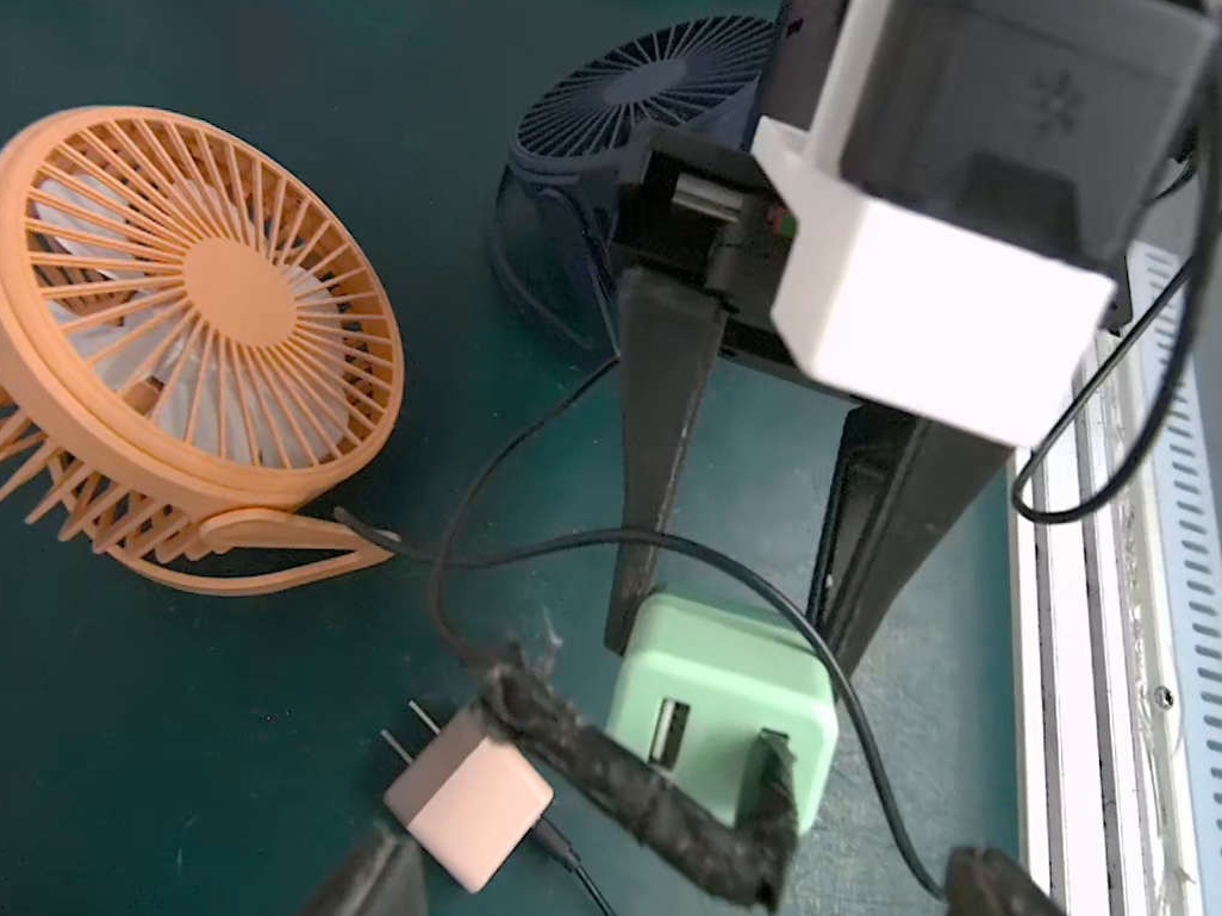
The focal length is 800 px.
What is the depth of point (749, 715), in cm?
14.3
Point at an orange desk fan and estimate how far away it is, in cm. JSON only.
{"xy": [153, 340], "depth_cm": 22.7}
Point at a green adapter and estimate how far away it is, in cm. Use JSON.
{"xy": [716, 677], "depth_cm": 14.4}
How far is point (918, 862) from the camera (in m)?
0.329
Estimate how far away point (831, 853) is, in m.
0.328
